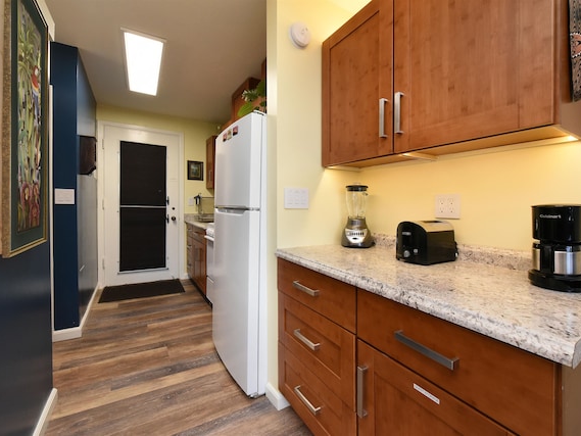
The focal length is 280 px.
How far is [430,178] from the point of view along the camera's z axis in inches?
55.8

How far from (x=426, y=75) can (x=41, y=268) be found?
202 centimetres

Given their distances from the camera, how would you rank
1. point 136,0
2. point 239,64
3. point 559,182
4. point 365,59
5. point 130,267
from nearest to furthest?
1. point 559,182
2. point 365,59
3. point 136,0
4. point 239,64
5. point 130,267

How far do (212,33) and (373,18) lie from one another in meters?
1.41

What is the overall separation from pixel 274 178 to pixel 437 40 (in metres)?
0.94

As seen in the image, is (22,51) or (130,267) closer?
(22,51)

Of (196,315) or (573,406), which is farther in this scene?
(196,315)

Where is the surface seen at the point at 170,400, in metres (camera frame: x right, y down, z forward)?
(-0.69, 1.05, 1.64)

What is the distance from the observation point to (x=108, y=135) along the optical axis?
3812 mm

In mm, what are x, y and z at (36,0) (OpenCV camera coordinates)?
(-1082, -929, 1246)

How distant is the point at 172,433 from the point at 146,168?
3.47 meters

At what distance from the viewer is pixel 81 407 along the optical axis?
62.9 inches

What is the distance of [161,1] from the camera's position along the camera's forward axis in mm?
1881

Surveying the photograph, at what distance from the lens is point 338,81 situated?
1563 millimetres

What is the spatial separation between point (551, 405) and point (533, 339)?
0.13 meters

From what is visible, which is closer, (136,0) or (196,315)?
(136,0)

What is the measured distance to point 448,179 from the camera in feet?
4.38

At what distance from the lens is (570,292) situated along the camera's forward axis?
761mm

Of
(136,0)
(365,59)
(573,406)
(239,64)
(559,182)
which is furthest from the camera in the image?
(239,64)

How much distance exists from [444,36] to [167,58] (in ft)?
7.84

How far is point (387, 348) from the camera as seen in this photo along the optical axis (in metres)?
0.88

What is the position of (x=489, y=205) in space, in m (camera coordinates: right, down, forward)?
(0.86, -0.05, 1.19)

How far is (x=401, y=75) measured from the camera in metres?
1.20
